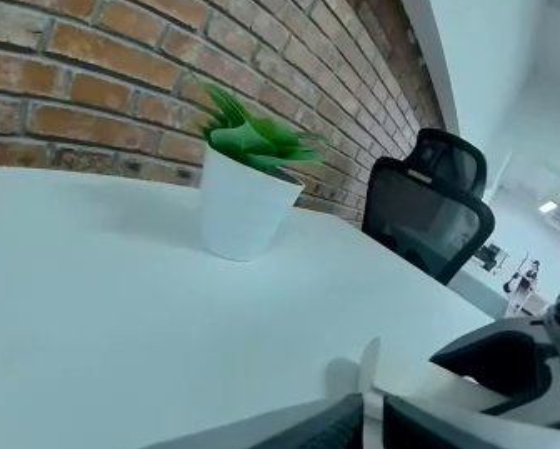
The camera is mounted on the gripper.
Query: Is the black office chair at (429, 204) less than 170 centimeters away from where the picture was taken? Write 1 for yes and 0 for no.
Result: 1
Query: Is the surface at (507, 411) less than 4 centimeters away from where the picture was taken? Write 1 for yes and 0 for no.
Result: 0
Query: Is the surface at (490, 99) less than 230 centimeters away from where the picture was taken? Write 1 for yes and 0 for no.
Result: 1
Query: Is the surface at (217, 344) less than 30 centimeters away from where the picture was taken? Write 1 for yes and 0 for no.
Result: 1
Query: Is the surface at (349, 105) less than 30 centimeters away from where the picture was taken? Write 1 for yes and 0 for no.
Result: 0
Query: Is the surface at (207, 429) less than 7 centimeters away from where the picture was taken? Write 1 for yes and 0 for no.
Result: 0
